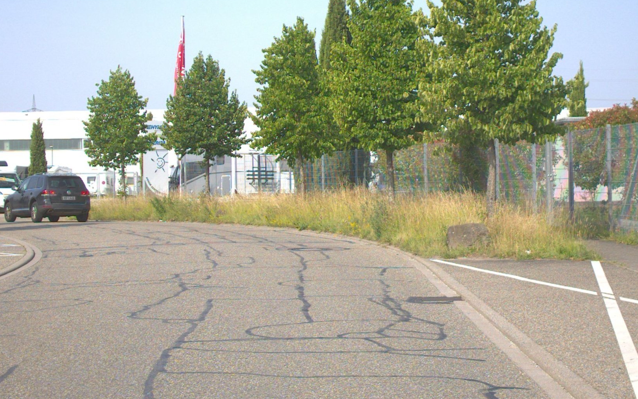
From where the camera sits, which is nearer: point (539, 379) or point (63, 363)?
point (539, 379)

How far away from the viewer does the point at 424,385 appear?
379 inches

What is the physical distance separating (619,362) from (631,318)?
2.72 metres

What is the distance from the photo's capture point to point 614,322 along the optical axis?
1267cm

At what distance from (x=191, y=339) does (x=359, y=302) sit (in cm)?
374

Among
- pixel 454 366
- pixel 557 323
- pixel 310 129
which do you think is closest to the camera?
pixel 454 366

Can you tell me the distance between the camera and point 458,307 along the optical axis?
1487cm

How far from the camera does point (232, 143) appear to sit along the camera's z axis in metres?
44.8

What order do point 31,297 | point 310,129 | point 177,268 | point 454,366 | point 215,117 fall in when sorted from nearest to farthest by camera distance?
point 454,366
point 31,297
point 177,268
point 310,129
point 215,117

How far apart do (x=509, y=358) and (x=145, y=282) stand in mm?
8326

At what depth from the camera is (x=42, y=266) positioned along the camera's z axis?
22.2m

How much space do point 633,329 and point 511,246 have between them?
30.1 ft

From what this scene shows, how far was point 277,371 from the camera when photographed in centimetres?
1020

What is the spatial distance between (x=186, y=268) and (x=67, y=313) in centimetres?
598

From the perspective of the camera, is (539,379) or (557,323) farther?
(557,323)

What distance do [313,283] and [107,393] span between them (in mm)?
8804

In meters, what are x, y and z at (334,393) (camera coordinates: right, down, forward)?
(0.11, 1.33, 9.24)

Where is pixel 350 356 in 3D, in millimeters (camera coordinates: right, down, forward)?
(259, 1275, 10945)

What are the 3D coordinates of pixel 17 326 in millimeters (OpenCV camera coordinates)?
(-3005, 1258, 13315)

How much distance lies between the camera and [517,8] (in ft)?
75.2

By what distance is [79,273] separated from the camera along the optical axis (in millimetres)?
20256

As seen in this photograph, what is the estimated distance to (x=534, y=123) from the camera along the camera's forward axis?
22.6m
